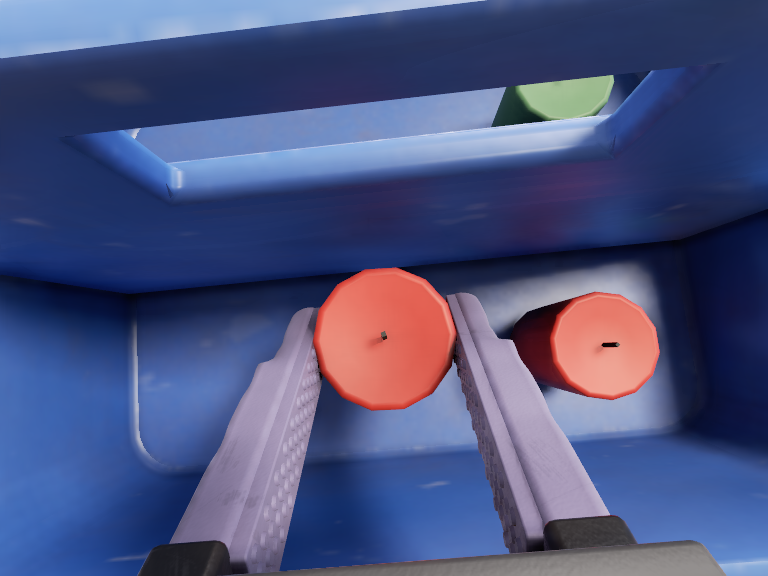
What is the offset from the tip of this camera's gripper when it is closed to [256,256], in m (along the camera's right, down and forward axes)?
(-0.058, -0.026, 0.037)

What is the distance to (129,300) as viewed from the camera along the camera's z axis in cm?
27.2

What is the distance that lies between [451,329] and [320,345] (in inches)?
1.56

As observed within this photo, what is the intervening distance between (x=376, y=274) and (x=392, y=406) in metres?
0.04

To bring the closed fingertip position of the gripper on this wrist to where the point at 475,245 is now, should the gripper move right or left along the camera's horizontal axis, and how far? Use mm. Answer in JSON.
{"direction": "right", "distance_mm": 44}

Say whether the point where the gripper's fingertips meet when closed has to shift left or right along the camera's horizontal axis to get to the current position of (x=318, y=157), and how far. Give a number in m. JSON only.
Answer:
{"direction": "left", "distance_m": 0.019}

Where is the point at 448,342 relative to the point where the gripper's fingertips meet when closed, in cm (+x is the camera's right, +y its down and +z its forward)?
(1.8, 0.4, -3.1)

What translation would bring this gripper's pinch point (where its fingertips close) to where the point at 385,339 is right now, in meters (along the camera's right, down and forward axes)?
(0.000, 0.003, -0.028)

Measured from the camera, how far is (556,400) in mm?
255

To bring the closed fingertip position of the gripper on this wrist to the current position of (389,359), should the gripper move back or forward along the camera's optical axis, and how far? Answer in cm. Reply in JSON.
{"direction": "back", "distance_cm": 2.9}

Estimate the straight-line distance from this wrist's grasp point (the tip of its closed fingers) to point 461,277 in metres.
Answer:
0.11

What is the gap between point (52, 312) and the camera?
22.0 cm

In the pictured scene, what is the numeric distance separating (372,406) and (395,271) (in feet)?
0.13

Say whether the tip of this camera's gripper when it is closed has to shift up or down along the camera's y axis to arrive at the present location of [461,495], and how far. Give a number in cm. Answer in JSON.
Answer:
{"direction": "down", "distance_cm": 7.7}

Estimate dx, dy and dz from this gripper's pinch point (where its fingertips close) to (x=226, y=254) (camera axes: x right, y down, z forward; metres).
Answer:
(-0.068, -0.027, 0.028)

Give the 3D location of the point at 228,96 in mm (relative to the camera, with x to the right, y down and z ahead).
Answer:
(-27, -33, 79)

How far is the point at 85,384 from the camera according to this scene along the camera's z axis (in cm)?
23.5

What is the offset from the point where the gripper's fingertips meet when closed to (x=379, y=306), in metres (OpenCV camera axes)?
(-0.002, -0.007, -0.027)

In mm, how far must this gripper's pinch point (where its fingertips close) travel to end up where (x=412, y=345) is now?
30

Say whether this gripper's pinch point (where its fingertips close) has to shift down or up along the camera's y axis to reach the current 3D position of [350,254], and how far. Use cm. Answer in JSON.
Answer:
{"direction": "up", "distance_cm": 2.8}
